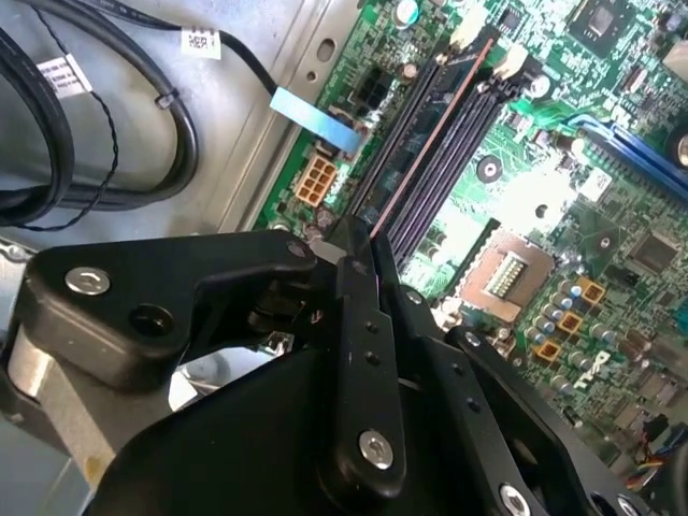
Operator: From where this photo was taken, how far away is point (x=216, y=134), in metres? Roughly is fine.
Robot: 0.18 metres
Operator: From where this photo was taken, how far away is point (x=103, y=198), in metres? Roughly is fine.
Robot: 0.17 metres
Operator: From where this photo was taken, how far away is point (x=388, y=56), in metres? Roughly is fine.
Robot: 0.16 metres
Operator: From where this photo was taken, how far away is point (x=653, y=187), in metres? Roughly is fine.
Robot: 0.20 metres
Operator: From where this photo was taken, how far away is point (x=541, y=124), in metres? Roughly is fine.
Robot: 0.18 metres
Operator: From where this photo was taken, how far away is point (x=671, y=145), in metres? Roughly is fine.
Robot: 0.19 metres
